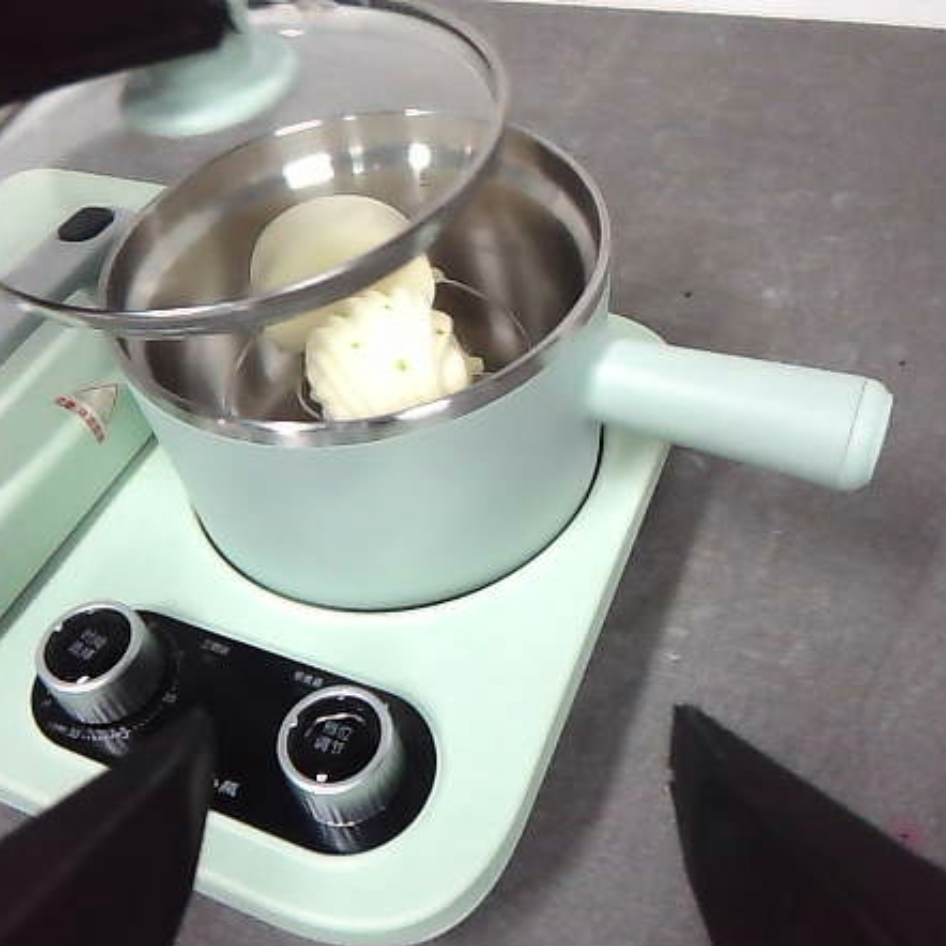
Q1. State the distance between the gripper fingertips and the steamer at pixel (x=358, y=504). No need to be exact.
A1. ~15 centimeters.

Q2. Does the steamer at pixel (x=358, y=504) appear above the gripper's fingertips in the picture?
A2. Yes.

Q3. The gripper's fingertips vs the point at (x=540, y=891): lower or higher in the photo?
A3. Higher.

